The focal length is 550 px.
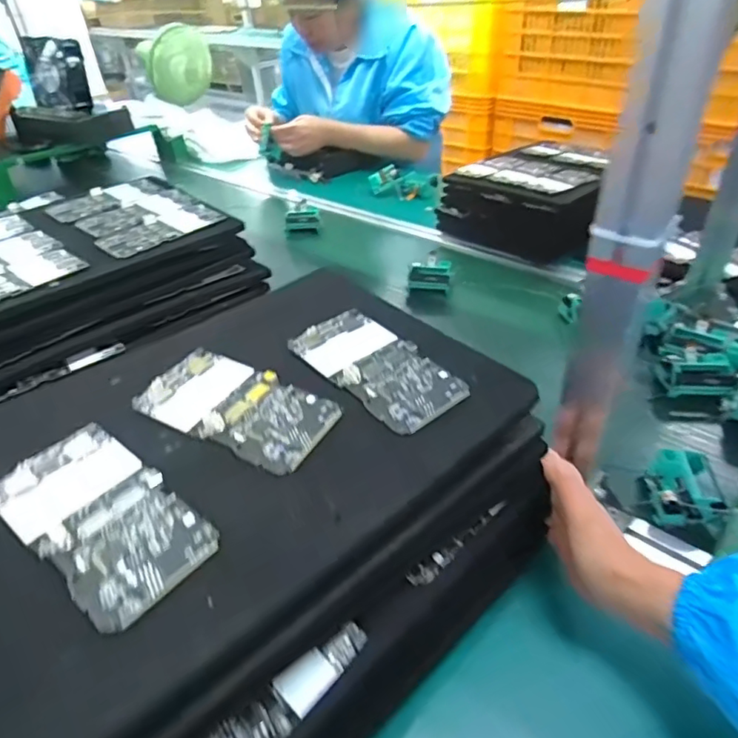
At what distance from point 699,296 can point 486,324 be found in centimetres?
29.8

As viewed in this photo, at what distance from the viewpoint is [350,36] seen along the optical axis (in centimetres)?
124.6

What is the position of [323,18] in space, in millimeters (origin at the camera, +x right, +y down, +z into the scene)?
(-100, -772, 1216)

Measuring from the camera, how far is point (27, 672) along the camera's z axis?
0.774 ft

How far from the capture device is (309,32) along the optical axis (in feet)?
4.124

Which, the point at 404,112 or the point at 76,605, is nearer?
the point at 76,605

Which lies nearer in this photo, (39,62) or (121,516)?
(121,516)

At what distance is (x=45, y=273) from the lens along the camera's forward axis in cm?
54.9

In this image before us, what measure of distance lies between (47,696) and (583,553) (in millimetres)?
321

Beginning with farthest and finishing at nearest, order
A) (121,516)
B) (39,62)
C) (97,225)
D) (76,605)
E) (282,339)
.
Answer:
(39,62) > (97,225) > (282,339) > (121,516) > (76,605)

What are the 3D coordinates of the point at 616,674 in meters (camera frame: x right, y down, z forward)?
(0.185, 0.228, 0.402)

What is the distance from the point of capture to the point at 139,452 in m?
0.335

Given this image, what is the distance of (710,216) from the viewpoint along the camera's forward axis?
74.6 cm

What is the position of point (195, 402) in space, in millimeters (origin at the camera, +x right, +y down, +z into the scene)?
(-115, 22, 365)

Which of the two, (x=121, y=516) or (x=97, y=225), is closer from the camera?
(x=121, y=516)

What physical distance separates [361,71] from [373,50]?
0.173ft

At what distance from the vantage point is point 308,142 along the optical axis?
130.7 cm

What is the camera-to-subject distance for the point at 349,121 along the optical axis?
4.501ft

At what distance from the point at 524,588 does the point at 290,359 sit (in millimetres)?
269

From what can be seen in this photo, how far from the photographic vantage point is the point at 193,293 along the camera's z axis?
64.1cm

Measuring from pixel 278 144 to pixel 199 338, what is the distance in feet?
3.341

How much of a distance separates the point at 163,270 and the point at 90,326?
9.5cm

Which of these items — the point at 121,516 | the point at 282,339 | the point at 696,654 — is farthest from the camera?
the point at 282,339
